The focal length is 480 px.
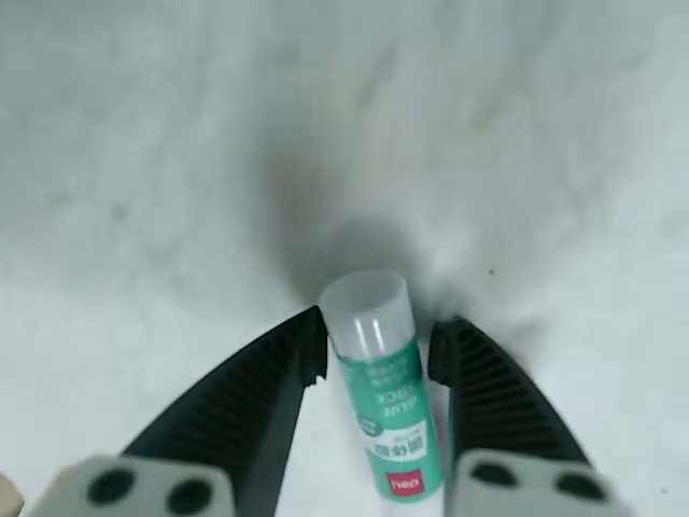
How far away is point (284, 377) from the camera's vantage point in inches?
4.24

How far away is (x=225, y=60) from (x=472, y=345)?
8.9 centimetres

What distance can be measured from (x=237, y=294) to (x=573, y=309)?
0.097m

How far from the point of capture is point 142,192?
0.131 m

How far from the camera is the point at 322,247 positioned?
0.136m

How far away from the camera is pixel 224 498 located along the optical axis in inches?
2.92

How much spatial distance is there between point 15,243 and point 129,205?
3.8cm

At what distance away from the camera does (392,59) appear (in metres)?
0.111

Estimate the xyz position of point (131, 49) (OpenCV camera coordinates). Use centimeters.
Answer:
(-5.2, -4.9, 11.3)

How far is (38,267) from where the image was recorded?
143mm

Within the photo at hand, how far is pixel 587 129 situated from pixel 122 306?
5.48 inches

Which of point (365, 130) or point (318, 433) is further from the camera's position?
point (318, 433)

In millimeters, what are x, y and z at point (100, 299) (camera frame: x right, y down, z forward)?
(-78, 13, 149)

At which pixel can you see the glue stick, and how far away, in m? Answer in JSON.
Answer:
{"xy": [377, 389], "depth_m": 0.132}

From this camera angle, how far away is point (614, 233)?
126mm

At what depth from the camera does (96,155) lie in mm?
127

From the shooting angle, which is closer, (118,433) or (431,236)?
(431,236)
